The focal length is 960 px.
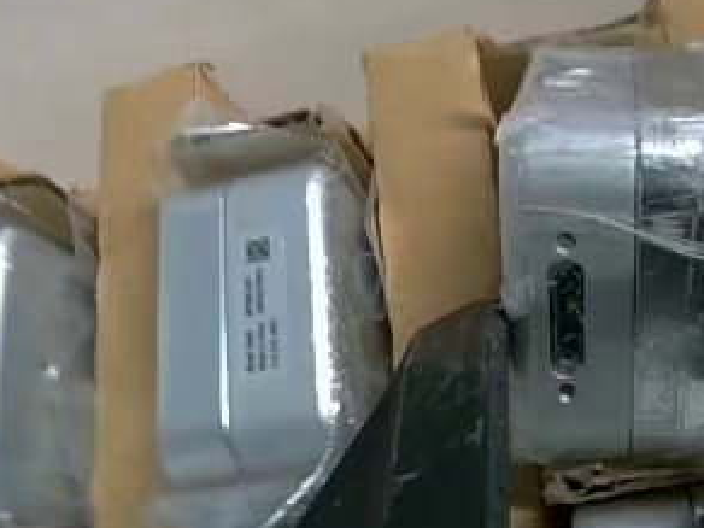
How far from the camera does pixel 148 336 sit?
5.59 inches

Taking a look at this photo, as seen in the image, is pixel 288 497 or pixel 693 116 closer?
pixel 693 116

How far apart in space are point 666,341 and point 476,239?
38 millimetres

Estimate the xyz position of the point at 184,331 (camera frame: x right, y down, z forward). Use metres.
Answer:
(-0.022, 0.009, 0.135)

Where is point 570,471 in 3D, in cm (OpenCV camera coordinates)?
(2.4, 2.3, 10.3)

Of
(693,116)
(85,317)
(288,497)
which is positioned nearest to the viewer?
(693,116)

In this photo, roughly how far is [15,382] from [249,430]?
1.55 inches

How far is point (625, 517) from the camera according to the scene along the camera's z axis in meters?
0.098

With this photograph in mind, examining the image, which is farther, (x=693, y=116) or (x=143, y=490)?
(x=143, y=490)

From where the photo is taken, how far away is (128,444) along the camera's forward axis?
0.137 meters

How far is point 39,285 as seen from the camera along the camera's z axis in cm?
14.8

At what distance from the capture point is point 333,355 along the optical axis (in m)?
0.123

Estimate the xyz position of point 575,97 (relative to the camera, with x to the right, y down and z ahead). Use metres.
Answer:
(0.024, -0.018, 0.101)

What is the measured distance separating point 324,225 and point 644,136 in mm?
52

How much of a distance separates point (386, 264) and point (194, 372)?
29 mm

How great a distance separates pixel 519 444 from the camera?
0.339ft

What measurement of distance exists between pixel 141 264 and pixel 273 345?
3.2 cm

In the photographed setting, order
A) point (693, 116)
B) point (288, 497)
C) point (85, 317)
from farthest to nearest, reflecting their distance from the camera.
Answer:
1. point (85, 317)
2. point (288, 497)
3. point (693, 116)

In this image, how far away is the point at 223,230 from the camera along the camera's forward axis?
0.451 ft

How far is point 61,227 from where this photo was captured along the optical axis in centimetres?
15.6

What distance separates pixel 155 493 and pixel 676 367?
0.073 metres

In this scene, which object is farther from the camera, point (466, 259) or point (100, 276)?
point (100, 276)

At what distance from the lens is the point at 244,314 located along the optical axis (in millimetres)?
131
